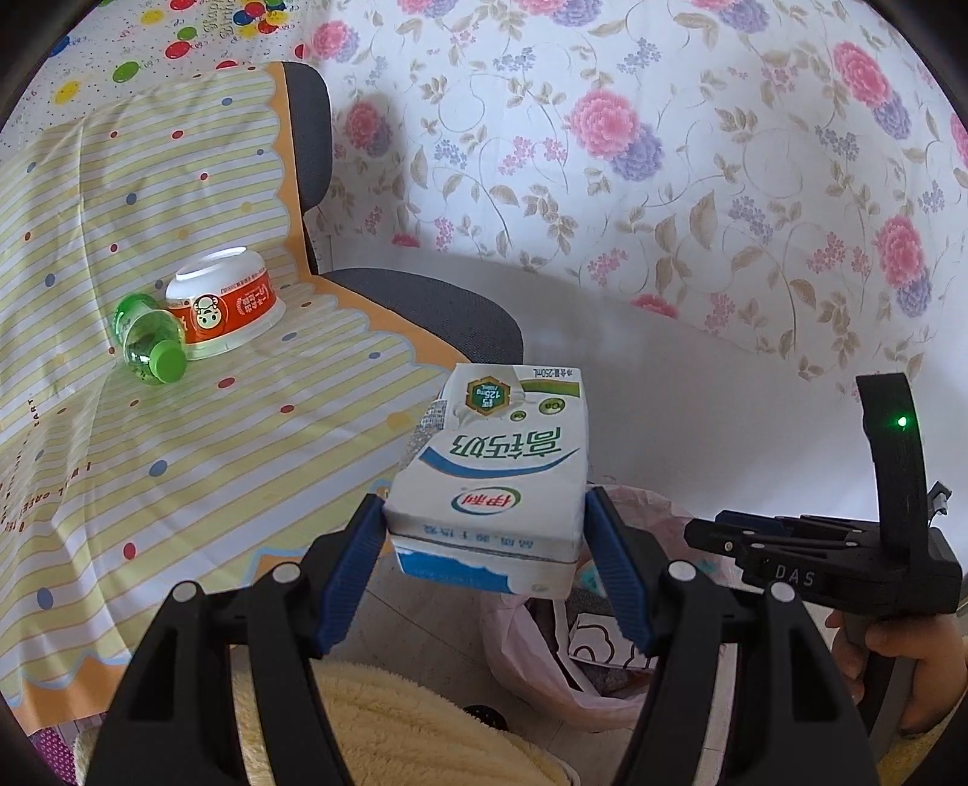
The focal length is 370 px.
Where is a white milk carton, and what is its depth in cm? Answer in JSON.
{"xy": [485, 508], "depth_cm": 11.0}
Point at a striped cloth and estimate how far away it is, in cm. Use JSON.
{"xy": [243, 462], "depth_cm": 18.3}
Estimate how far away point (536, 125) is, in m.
0.450
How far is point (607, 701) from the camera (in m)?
0.236
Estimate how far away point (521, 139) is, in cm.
47.5
